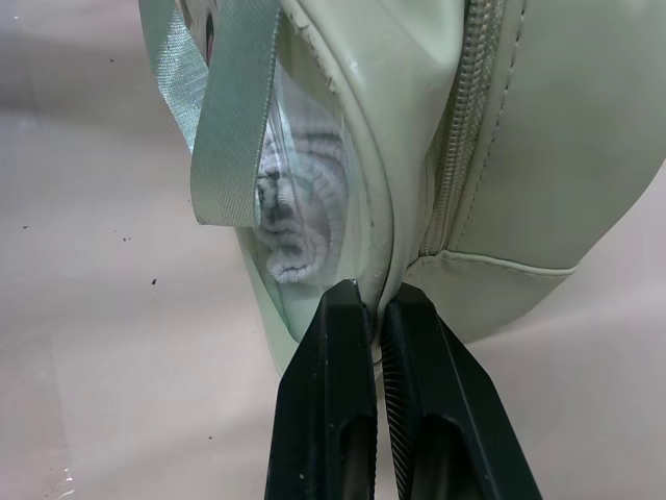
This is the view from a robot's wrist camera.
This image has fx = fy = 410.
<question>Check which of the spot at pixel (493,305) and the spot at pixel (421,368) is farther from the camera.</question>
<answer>spot at pixel (493,305)</answer>
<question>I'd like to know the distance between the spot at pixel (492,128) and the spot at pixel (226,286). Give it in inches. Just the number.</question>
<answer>5.3</answer>
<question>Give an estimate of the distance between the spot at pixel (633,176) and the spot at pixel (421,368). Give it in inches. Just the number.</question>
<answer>2.9</answer>
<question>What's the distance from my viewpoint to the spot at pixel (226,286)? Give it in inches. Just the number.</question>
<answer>7.3</answer>
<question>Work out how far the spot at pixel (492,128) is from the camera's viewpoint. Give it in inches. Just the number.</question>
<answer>3.3</answer>
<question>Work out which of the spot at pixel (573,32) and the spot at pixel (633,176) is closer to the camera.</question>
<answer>spot at pixel (573,32)</answer>
